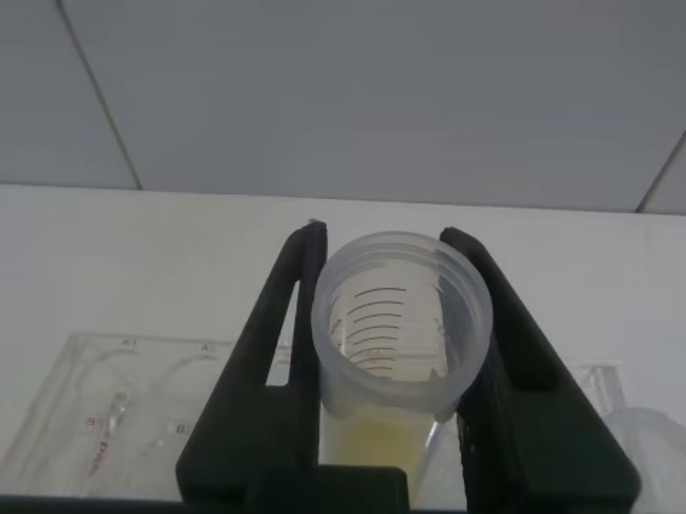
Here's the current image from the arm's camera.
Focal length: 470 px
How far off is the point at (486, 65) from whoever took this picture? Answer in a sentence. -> Measured from the camera, the point at (486, 65) is 28.5 cm away.
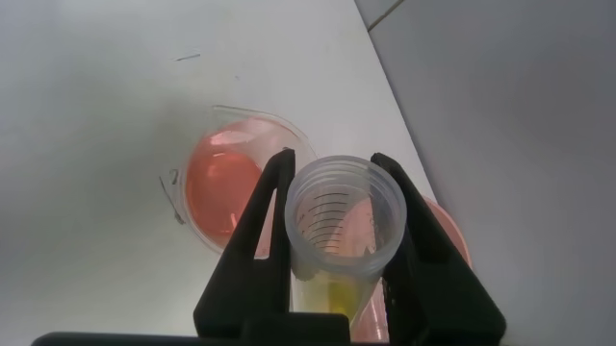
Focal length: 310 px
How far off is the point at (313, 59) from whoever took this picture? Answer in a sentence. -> Measured from the camera, the point at (313, 59) is 31.0 cm away.
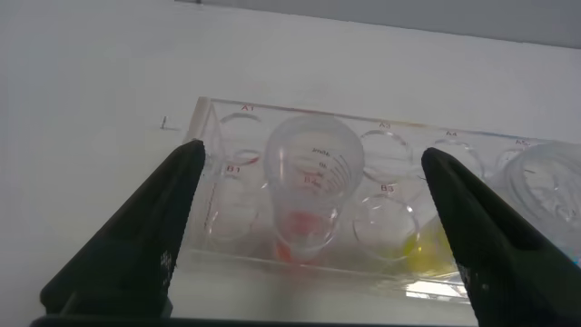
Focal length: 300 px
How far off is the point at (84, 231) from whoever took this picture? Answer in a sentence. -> Measured from the camera, the point at (84, 231) is 19.1 cm away.
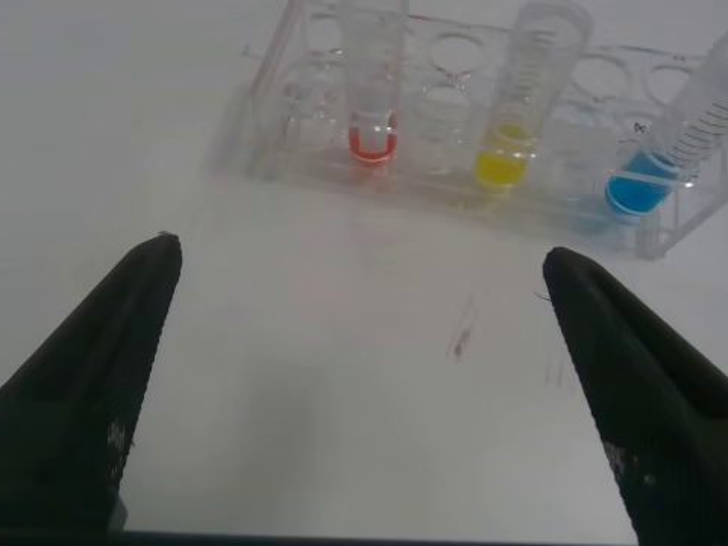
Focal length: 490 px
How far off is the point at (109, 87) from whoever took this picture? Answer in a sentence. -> Measured from the camera, the point at (109, 87) is 34.5 cm away.
